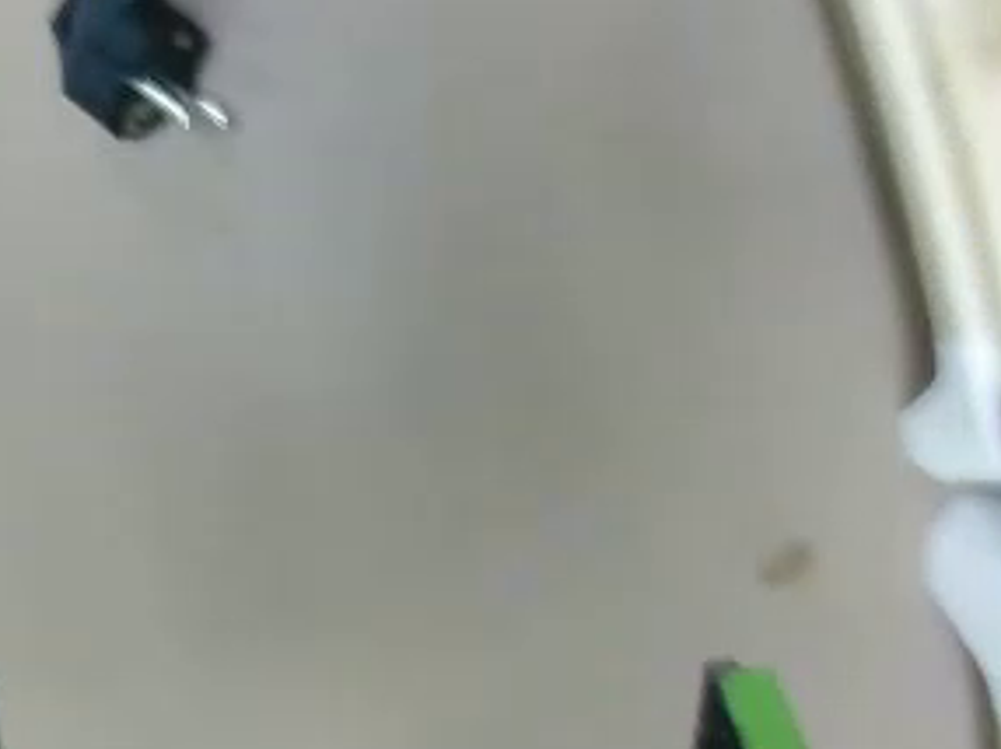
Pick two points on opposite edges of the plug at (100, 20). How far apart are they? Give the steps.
Physical size ≈ 3.2 cm
Endpoints: (53, 32), (172, 3)
Apparent size = sqrt((172 - 53)^2 + (32 - 3)^2) = 122 px
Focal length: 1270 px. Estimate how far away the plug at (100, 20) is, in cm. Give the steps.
Distance = focal length * physical size / apparent size = 1270 * 3.2 / 122 = 33.3 cm
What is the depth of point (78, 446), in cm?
35.1
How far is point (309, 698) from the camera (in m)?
0.35
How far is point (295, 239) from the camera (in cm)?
33.9
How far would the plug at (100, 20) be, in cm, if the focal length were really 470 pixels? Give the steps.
Distance = focal length * physical size / apparent size = 470 * 3.2 / 122 = 12.3 cm
